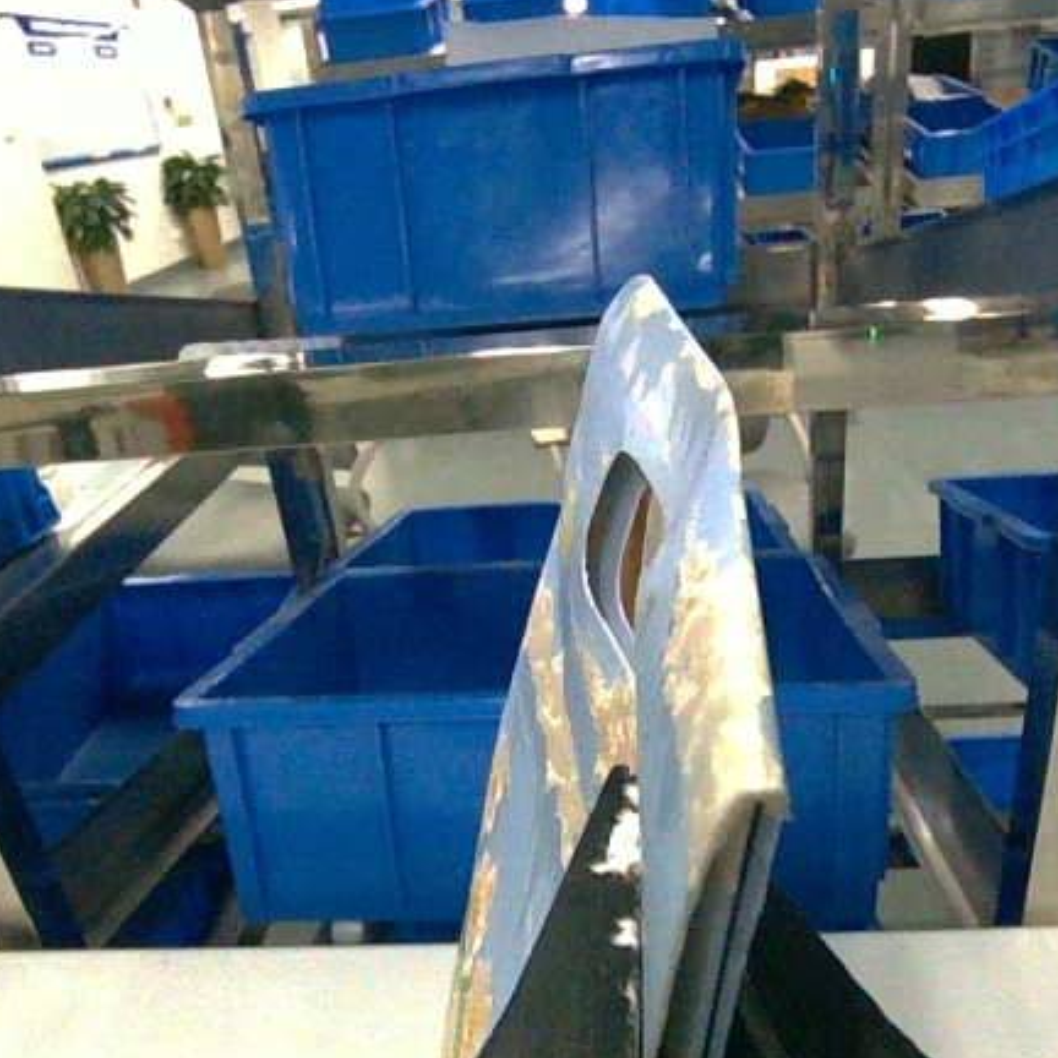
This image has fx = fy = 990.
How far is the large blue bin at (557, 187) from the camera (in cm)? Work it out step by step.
True size ≈ 32.3 cm
Endpoints: (279, 211), (735, 172)
Apparent size = √((735 − 279)² + (211 − 172)²) = 458 px
Depth = focal length × true size ÷ apparent size = 990 × 32.3 ÷ 458 = 69.8 cm
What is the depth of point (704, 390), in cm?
9.7
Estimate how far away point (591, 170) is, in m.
0.674
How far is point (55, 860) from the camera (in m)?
0.699
